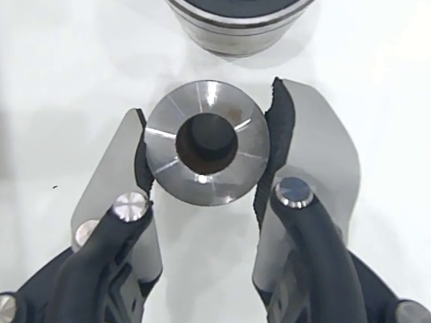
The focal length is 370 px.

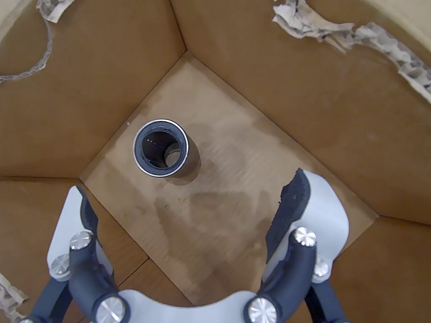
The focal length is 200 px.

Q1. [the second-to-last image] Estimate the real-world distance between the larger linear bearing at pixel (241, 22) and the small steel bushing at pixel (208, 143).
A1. 0.035 m

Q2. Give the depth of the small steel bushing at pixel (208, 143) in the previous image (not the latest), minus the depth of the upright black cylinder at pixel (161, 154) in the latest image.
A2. -0.122 m

